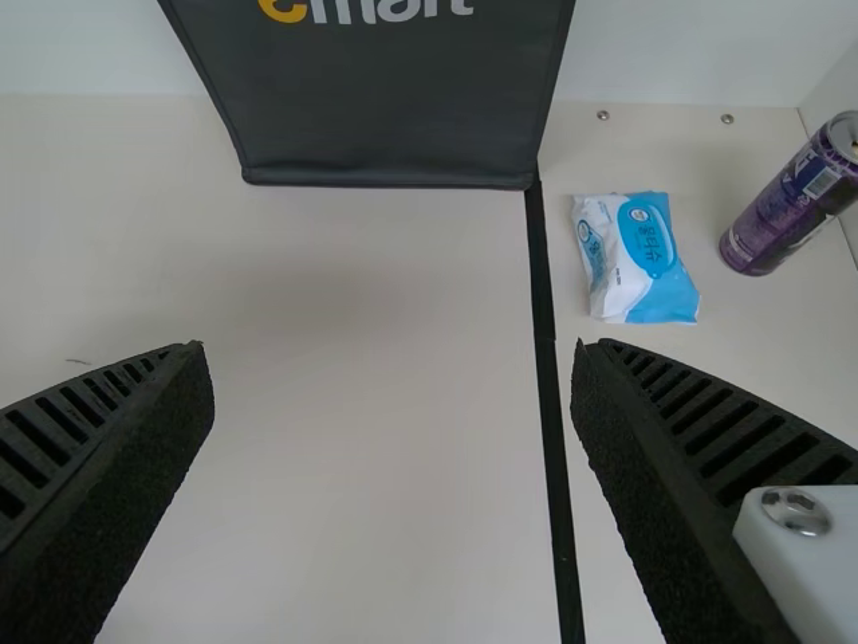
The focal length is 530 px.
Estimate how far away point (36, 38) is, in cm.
53.2
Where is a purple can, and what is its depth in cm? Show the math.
Position in the image: (792, 203)
Endpoints: (777, 174), (828, 220)
Size in pixels = sqrt((828 - 777)**2 + (220 - 174)**2) = 69 px
True size ~ 5.3 cm
Distance = focal length * true size / size in pixels = 530 * 5.3 / 69 = 40.7 cm
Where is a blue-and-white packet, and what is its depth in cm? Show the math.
Position in the image: (637, 262)
Endpoints: (623, 195), (648, 323)
Size in pixels = sqrt((648 - 623)**2 + (323 - 195)**2) = 130 px
True size ~ 11.8 cm
Distance = focal length * true size / size in pixels = 530 * 11.8 / 130 = 48.1 cm
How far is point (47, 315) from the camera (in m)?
0.475
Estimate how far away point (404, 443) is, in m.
0.431
